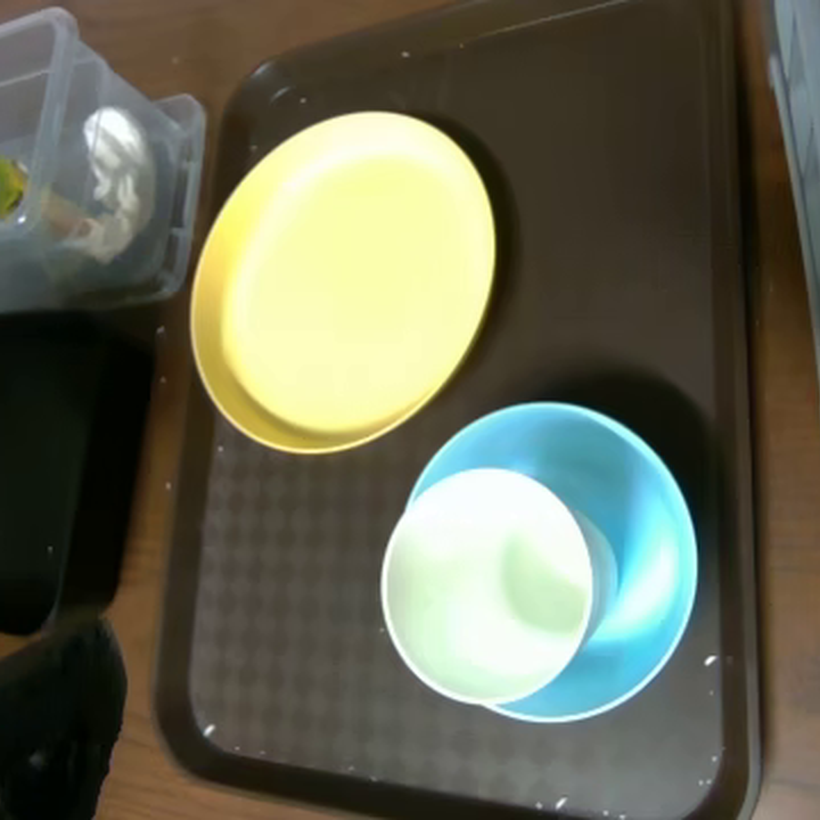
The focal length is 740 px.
Query: In terms of actual physical length, which is longer, the white bowl @ (495, 566) or the yellow plate @ (345, 274)?
Result: yellow plate
Query: In the wrist camera image, does the yellow plate @ (345, 274) need to be moved right or left to be at the blue bowl @ (556, 443)?
Result: right
Query: Would a robot that picked up the brown tray @ (577, 89) and carried it to the white bowl @ (495, 566) need to move it farther from the camera or closer to the camera?
Result: closer
Query: left or right: which way does the white bowl @ (495, 566) go to reach the yellow plate @ (345, 274)?
Result: left
Query: What is the depth of the yellow plate @ (345, 274) relative to the white bowl @ (495, 566), as seen from the camera: closer or farther?
Result: farther
Query: Could you work out how the blue bowl @ (556, 443) must move to reach the brown tray @ (577, 89), in terms of the camera's left/right, up/down and forward/back? [meters]
Result: 0.017 right, then 0.174 up, then 0.056 forward
Query: To get to the white bowl @ (495, 566), what vertical direction in the photo does the brown tray @ (577, 89) need to move in?
Result: down
Query: To reach the brown tray @ (577, 89) in this image, which way should the yellow plate @ (345, 274) go vertically?
Result: up
